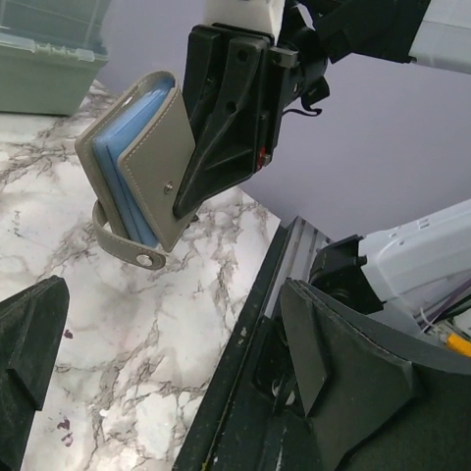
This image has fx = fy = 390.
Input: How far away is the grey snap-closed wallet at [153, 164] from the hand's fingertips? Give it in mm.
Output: 98
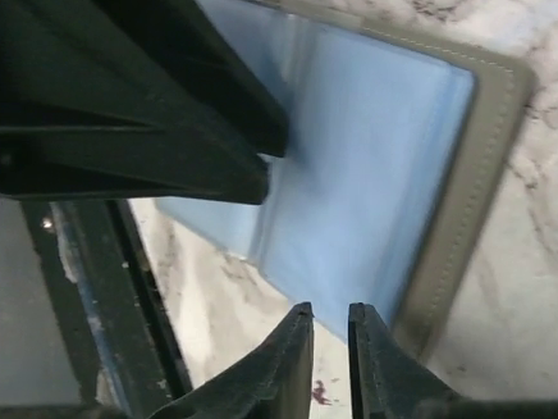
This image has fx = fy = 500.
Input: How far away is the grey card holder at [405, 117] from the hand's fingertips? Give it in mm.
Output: 63
